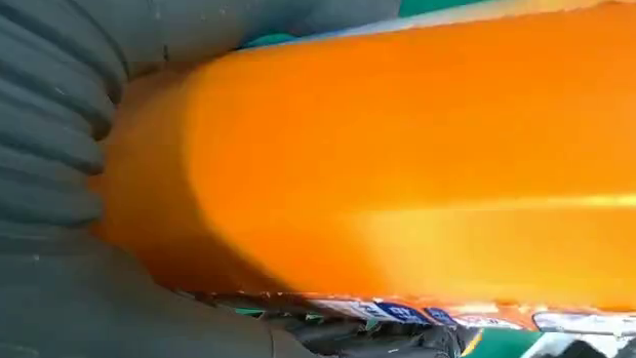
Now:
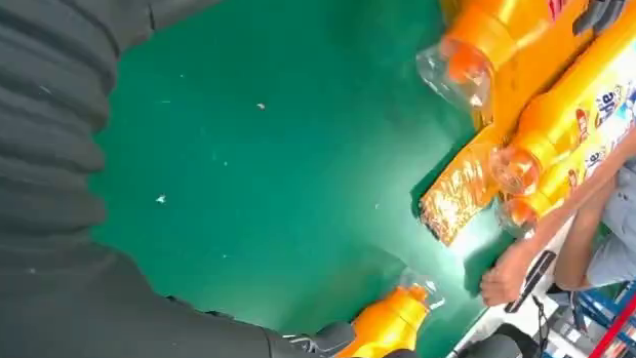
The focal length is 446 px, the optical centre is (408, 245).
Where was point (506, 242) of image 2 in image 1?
hidden
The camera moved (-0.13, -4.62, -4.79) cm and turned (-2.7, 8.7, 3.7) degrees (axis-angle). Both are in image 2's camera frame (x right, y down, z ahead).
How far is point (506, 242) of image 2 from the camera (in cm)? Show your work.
In image 1: hidden, so can't triangulate
Depth: about 75.2 cm
